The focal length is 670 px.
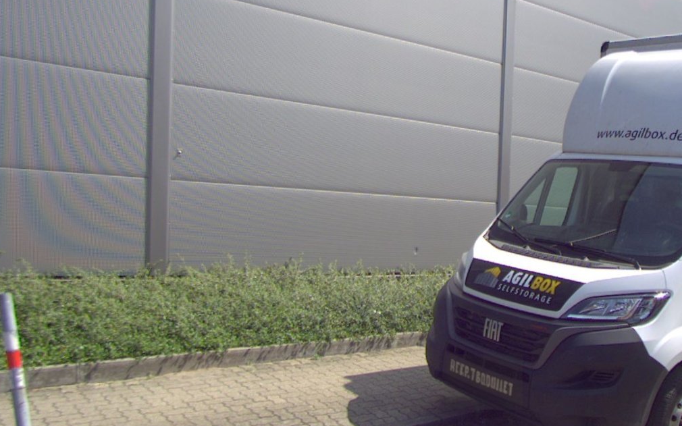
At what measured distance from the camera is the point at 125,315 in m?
6.32

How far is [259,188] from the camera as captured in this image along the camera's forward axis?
8.07 m

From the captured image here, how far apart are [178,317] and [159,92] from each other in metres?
2.50

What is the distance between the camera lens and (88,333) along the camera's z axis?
590 cm

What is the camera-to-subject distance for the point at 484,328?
4.57 meters

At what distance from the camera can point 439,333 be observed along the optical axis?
16.1 ft

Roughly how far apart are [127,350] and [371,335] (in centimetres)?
240

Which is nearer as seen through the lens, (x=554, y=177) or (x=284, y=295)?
(x=554, y=177)

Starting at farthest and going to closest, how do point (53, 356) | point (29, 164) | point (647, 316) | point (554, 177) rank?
point (29, 164) → point (554, 177) → point (53, 356) → point (647, 316)

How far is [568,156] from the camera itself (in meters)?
5.59

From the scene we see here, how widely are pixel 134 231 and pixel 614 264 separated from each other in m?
5.08

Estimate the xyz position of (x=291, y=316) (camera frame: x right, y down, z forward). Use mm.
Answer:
(-478, 1014, 6862)

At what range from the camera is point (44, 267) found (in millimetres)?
6999

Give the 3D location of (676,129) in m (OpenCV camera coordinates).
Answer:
(2.56, -0.62, 4.86)

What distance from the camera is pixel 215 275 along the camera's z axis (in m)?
7.71

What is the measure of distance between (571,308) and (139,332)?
384 cm

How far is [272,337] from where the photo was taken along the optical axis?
6.52 m

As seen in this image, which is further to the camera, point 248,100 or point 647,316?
point 248,100

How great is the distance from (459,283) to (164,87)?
13.6 ft

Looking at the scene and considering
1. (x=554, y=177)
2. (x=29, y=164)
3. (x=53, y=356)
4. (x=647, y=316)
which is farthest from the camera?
(x=29, y=164)

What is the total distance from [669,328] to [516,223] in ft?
5.75

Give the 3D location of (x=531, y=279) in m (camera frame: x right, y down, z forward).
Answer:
(1.29, 0.43, 4.38)
